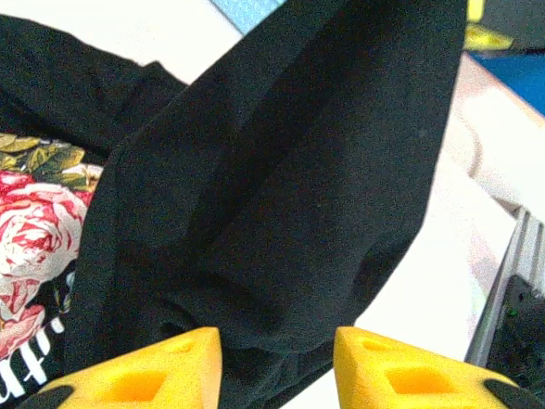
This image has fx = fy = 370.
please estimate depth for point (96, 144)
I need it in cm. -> about 28.8 centimetres
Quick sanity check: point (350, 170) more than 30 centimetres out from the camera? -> no
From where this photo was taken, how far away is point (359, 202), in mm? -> about 129 millimetres
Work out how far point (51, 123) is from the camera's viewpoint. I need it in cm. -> about 28.4 centimetres
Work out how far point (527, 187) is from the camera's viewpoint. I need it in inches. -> about 24.7 inches
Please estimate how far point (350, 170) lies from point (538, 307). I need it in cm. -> about 39.3 centimetres
